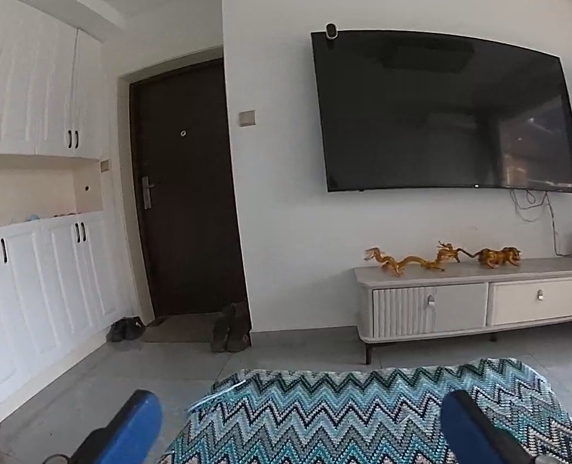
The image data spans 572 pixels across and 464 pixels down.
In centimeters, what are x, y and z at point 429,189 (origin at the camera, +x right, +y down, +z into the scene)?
(74.3, -24.7, 166.0)

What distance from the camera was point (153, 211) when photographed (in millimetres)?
2557

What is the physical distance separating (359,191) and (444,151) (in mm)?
512

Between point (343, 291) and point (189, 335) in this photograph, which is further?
point (189, 335)

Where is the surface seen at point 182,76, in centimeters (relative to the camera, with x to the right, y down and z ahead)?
(-81.5, -126.0, 240.5)

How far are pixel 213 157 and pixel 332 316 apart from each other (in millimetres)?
1434

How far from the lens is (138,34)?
2182mm

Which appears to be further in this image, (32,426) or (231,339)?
(231,339)

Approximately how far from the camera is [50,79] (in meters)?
1.681

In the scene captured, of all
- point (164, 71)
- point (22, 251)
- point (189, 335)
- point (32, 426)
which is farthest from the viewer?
point (164, 71)

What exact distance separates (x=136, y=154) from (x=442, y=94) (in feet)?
7.334

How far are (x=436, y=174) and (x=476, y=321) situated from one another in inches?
30.33

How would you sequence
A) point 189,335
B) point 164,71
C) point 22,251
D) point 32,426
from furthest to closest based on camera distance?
point 164,71, point 189,335, point 22,251, point 32,426

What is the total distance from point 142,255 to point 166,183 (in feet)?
2.004

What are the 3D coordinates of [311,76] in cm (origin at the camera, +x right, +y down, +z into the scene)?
(12.4, -85.2, 170.3)

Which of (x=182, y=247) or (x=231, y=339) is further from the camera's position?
(x=182, y=247)

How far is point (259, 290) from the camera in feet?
6.101

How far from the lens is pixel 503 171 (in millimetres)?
1568

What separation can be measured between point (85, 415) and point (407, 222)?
1891 mm

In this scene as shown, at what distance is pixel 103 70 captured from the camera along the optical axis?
2243 millimetres

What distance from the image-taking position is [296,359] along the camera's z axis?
162.8cm

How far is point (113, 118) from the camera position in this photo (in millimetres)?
2338

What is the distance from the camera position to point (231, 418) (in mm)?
465
